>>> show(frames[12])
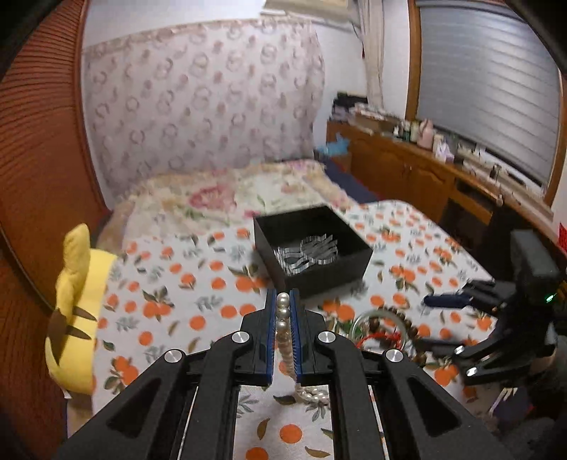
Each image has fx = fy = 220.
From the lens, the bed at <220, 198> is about 1.086 m away.
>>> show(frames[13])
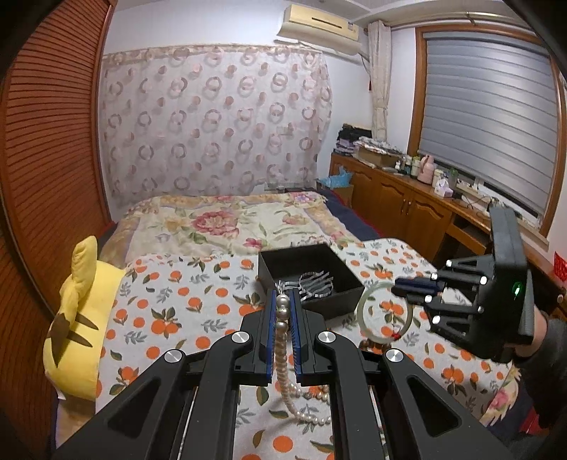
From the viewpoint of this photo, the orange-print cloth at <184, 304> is 0.311 m away.
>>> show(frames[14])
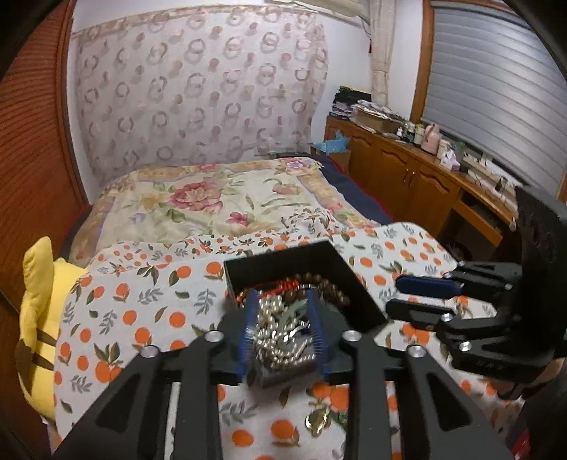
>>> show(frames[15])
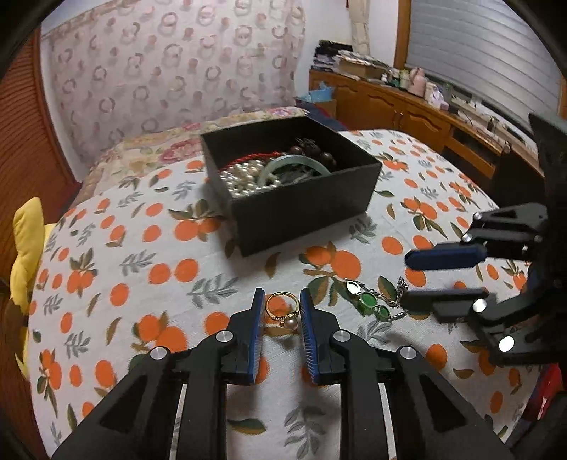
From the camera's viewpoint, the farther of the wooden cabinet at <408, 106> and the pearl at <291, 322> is the wooden cabinet.
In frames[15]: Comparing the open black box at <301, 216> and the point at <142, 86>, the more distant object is the point at <142, 86>.
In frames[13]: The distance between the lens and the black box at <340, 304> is 0.298 m.
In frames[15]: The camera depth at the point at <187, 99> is 1.475 m.
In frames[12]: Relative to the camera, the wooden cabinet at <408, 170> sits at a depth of 1.363 m.
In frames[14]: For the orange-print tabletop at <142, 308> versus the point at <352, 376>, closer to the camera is the point at <352, 376>.
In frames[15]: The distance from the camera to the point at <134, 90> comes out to 1.149 m.
